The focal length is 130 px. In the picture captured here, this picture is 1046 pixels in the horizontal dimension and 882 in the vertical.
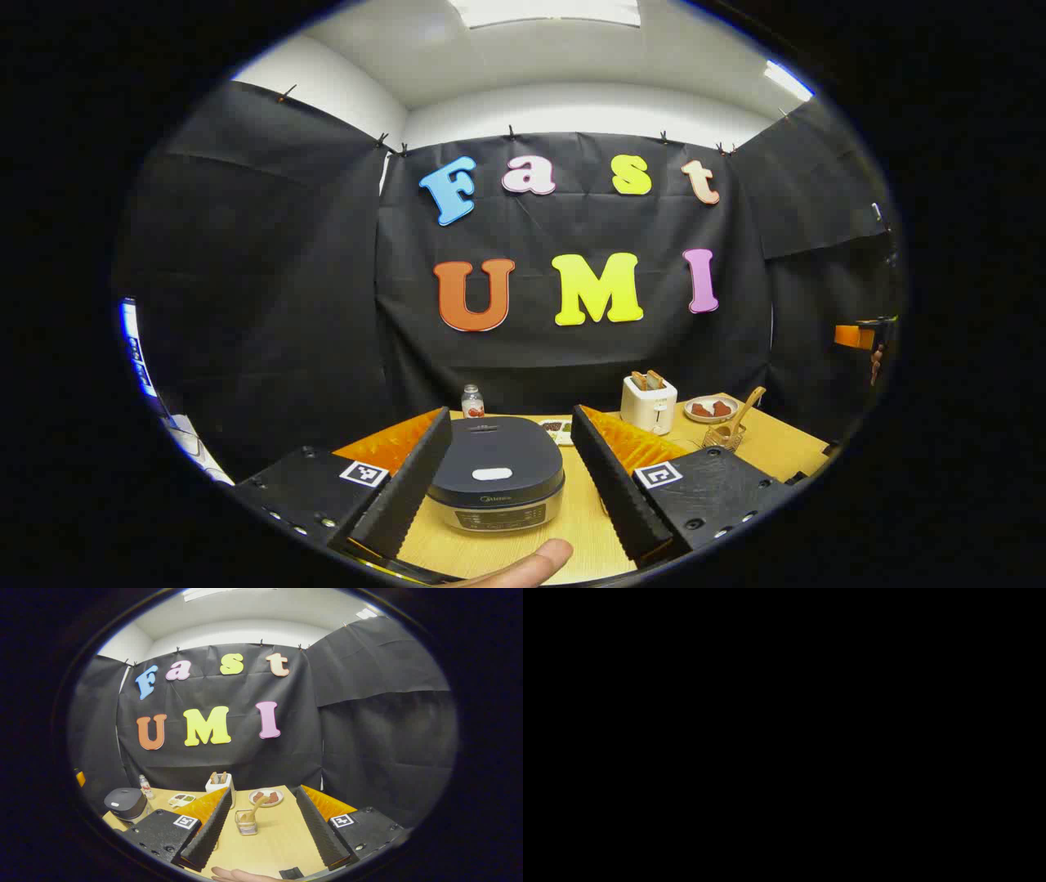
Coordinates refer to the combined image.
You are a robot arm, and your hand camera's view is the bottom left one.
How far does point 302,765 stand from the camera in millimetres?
1025

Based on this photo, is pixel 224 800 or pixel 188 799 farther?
pixel 188 799

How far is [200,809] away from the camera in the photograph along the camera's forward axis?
0.09 metres

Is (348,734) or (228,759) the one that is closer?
(348,734)

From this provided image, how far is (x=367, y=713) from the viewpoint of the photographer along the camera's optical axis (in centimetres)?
56.4

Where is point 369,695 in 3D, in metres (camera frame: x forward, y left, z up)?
(0.518, -0.615, 0.271)

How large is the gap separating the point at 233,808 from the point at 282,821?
0.905 ft

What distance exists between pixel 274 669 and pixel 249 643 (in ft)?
1.38

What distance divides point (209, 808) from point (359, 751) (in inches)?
34.24

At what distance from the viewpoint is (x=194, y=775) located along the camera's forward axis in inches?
33.97

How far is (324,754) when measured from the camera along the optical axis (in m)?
0.98

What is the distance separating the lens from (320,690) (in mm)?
910

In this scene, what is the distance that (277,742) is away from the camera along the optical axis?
1.00 metres

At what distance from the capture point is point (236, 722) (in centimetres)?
93.8

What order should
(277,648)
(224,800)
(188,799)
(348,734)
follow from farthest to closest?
1. (277,648)
2. (348,734)
3. (188,799)
4. (224,800)

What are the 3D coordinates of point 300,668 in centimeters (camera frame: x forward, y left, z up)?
(96.5, -34.4, 69.4)

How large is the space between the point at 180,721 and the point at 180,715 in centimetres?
5.8
